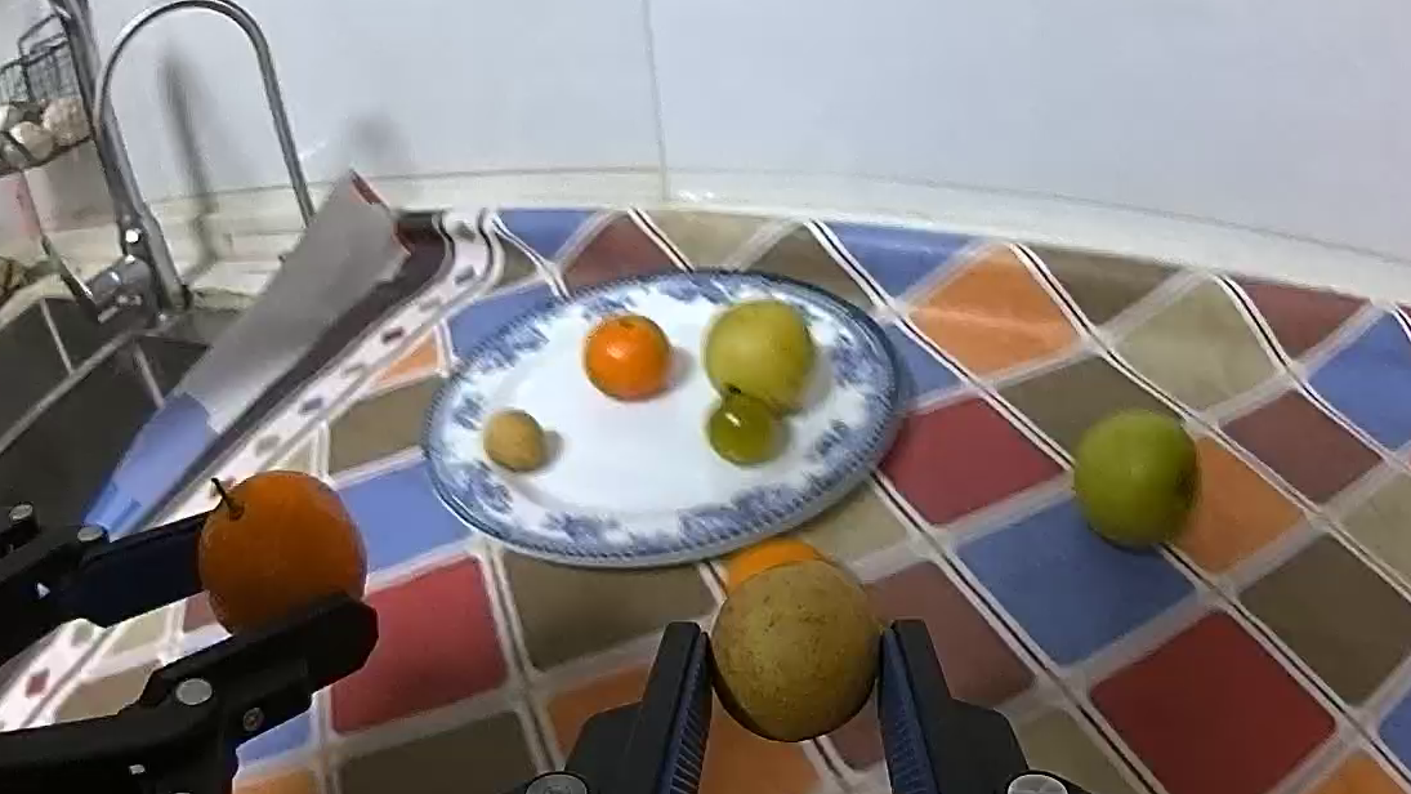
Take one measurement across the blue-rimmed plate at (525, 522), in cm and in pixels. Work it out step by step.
Actual size ≈ 21.7 cm
Edge pixels: (424, 452), (909, 388)
Size in the image = √((909 - 424)² + (452 - 388)²) = 489 px
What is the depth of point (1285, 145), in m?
0.337
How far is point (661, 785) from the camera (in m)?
0.080
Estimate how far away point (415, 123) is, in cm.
47.8
